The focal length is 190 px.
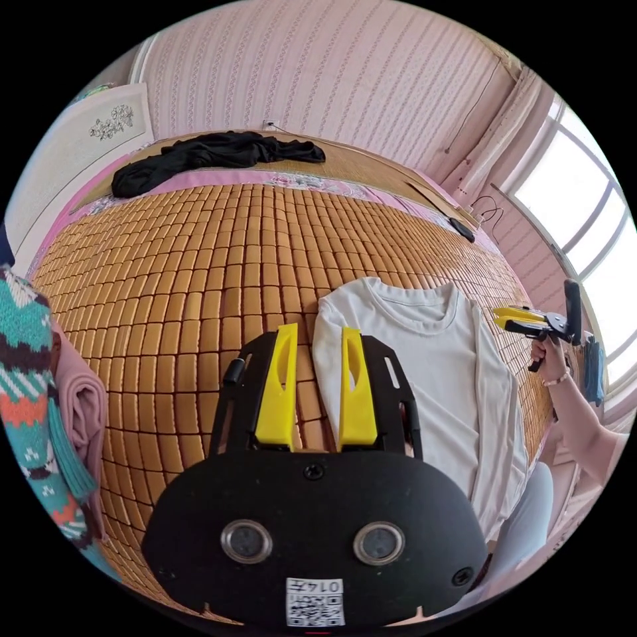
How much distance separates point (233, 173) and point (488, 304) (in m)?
0.74

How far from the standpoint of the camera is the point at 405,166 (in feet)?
3.40

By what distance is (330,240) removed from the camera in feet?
0.96

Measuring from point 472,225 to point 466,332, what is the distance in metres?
0.97

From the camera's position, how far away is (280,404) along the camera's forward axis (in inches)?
2.80

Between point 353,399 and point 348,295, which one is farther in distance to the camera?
point 348,295

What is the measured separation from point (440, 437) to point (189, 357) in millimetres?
300

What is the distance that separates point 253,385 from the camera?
0.252ft

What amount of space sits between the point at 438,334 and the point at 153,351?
1.200 ft

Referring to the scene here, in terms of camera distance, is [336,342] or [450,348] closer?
[336,342]

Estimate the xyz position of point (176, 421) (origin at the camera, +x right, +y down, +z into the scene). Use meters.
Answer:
(-0.127, 0.085, 0.122)

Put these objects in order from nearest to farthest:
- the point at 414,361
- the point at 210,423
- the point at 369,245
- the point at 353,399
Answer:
the point at 353,399, the point at 210,423, the point at 414,361, the point at 369,245

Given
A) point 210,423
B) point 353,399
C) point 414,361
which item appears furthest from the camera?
point 414,361

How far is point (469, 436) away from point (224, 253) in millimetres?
422

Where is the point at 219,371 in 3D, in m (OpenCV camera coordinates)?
(-0.094, 0.043, 0.154)

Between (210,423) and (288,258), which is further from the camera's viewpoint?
(288,258)

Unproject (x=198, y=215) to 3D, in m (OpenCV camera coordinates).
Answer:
(-0.209, -0.185, 0.244)

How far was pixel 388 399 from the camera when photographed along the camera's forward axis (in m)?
0.07

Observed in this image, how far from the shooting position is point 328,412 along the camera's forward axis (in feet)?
0.54

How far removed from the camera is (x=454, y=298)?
0.29 meters

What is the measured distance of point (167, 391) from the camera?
13.0 cm

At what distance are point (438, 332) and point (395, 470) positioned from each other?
0.866 feet

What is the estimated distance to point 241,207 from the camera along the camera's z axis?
0.27 metres
